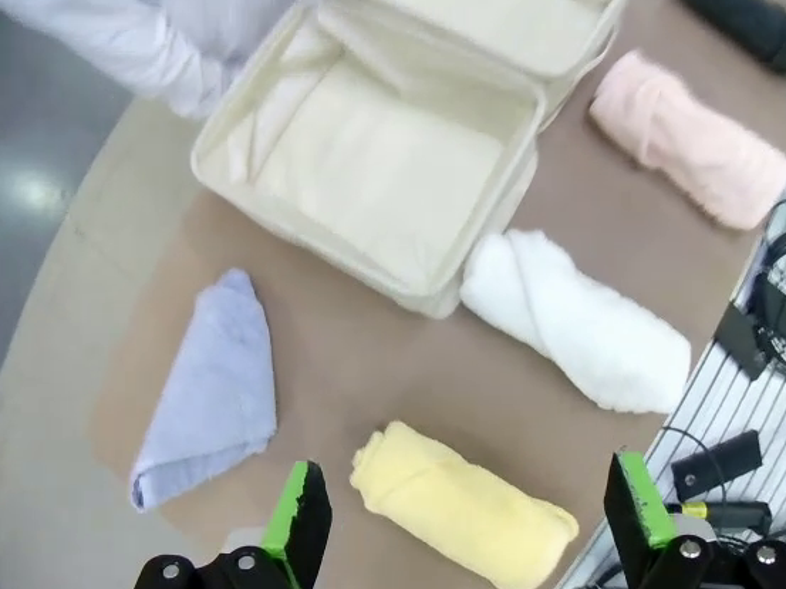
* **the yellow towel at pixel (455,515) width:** 3.7 inches
